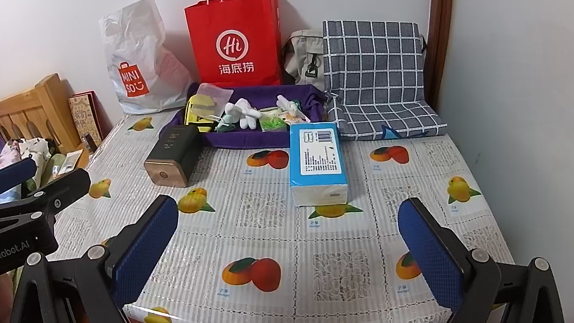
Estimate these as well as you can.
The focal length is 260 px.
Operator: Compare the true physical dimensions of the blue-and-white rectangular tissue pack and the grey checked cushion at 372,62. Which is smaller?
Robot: The blue-and-white rectangular tissue pack.
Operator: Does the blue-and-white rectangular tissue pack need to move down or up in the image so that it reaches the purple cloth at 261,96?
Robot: Up.
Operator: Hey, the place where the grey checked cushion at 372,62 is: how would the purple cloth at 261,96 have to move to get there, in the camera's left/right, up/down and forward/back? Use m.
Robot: Right 0.280m, up 0.078m, back 0.091m.
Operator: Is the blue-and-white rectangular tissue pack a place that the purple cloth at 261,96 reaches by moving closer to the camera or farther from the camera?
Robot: Closer.
